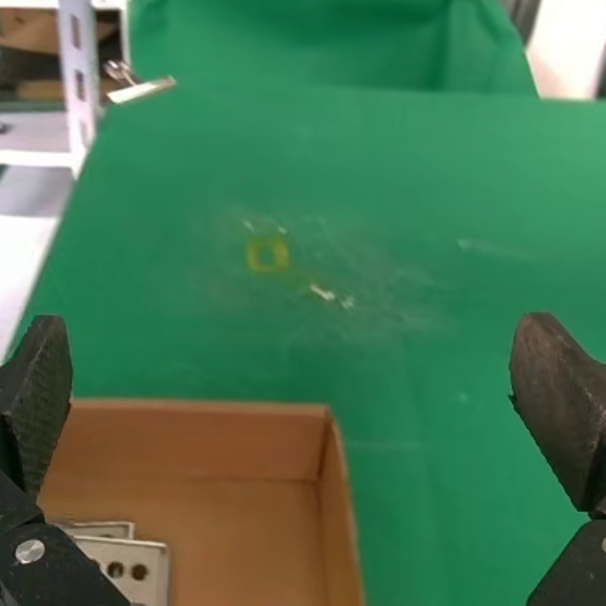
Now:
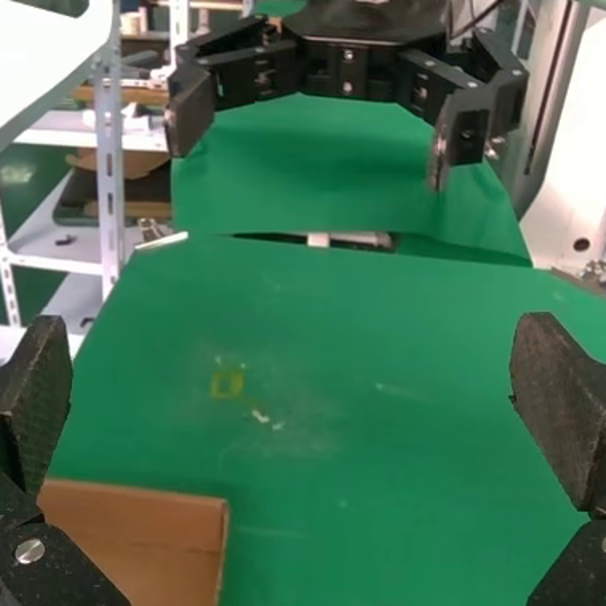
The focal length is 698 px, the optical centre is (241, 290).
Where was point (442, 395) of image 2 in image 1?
[545, 250]
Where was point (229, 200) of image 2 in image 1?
[198, 61]
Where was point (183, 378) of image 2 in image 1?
[208, 249]
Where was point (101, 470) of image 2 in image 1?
[120, 381]
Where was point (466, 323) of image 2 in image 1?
[545, 165]
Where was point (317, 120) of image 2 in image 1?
out of view
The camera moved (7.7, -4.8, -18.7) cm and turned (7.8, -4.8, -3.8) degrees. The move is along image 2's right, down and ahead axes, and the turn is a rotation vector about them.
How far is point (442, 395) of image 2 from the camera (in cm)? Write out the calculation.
In image 1: (545, 250)
Lens distortion: small
Corrected for the turn = (545, 250) rotated by (-7.8, 4.8, 3.8) degrees = (618, 369)
Disparity in x = 618 − 442 = 176 px
Pixels from centre = 618 − 241 = 377 px
Depth = (focal length × move right − pixels from centre × move ahead) / disparity = (698 × 7.7 − 377 × (-18.7)) / 176 = (5374.6 − (-7049.9)) / 176 = 12424.5 / 176 = 70.6 cm
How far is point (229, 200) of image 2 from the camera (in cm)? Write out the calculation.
In image 1: (198, 61)
Lens distortion: small
Corrected for the turn = (198, 61) rotated by (-7.8, 4.8, 3.8) degrees = (269, 162)
Disparity in x = 269 − 229 = 40 px
Pixels from centre = 269 − 241 = 28 px
Depth = (focal length × move right − pixels from centre × move ahead) / disparity = (698 × 7.7 − 28 × (-18.7)) / 40 = (5374.6 − (-523.6)) / 40 = 5898.2 / 40 = 147.5 cm
